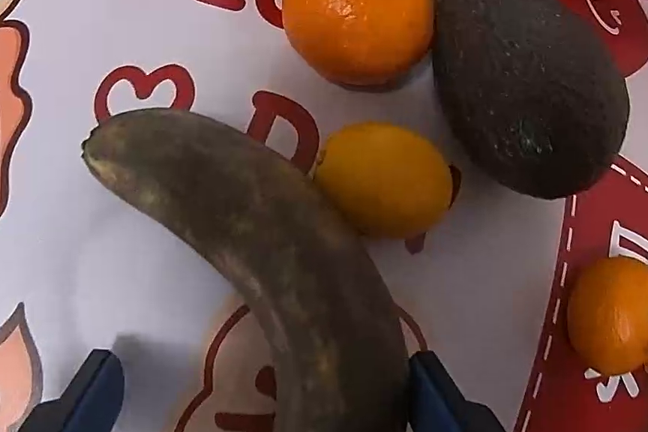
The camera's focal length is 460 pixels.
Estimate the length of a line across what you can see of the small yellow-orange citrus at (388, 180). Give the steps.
True size ≈ 3.5 cm
Edges: (338, 130), (433, 225)
Apparent size = √((433 − 338)² + (225 − 130)²) = 134 px
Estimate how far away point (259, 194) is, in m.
0.103
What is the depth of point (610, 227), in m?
0.142
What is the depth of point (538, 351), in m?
0.133
